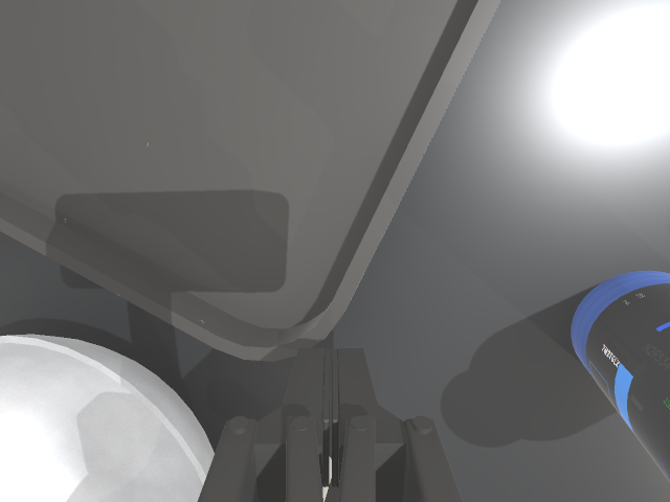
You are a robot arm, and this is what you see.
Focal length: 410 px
Prompt: So which is further, the bowl at (92, 427) or the spot at (381, 105)?
(A) the bowl at (92, 427)
(B) the spot at (381, 105)
Response: A

Prompt: Find the depth of the spot at (505, 401).
(A) 4.5 in
(B) 6.4 in
Response: B

Prompt: distance camera the spot at (169, 259)
(A) 7.0 in
(B) 3.5 in
Response: A

Prompt: Checking: how far is the spot at (272, 406) from my camera right now?
(A) 7.4 in
(B) 14.4 in
Response: A

Prompt: distance from camera to the spot at (374, 242)?
(A) 3.3 in
(B) 5.4 in
(C) 9.1 in
Response: B

Prompt: What's the z-distance of the spot at (570, 35) from the camera?
(A) 5.1 in
(B) 18.6 in
(C) 35.5 in
(D) 9.8 in
Response: A

Prompt: Tell me the distance from the viewpoint to the spot at (662, 98).
(A) 5.1 in
(B) 1.2 in
(C) 0.6 in
(D) 2.5 in
Response: A

Prompt: I'd like to know the distance between the bowl at (92, 427) and the spot at (169, 259).
(A) 7.6 in
(B) 4.2 in
(C) 13.7 in
Response: B

